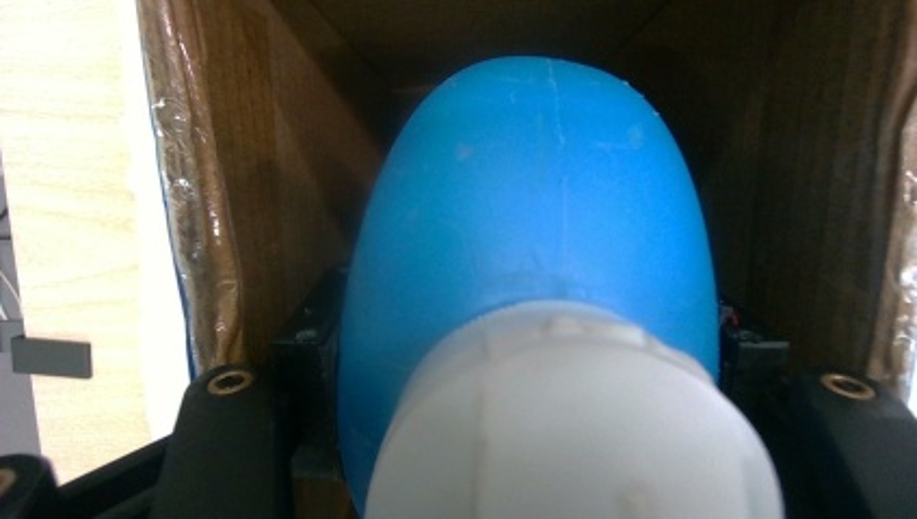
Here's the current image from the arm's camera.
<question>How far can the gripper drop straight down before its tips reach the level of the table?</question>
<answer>121 millimeters</answer>
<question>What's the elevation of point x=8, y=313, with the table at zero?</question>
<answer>0 millimeters</answer>
